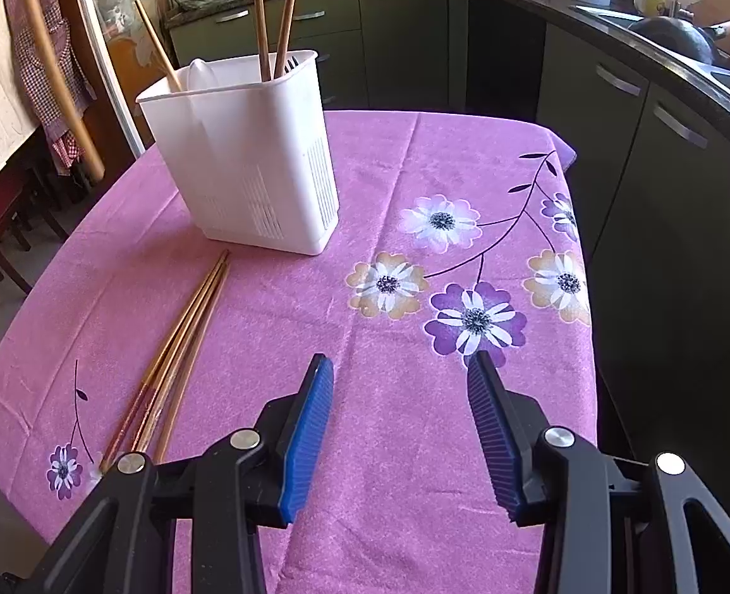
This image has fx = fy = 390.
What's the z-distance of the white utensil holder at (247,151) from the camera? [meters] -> About 0.25 meters.
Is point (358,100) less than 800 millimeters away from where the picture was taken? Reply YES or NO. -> NO.
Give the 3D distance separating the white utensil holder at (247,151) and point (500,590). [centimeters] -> About 31 centimeters.
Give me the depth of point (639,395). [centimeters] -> About 69 centimeters.
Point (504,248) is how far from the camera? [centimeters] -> About 31 centimeters.
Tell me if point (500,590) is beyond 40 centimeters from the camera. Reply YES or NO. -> NO.
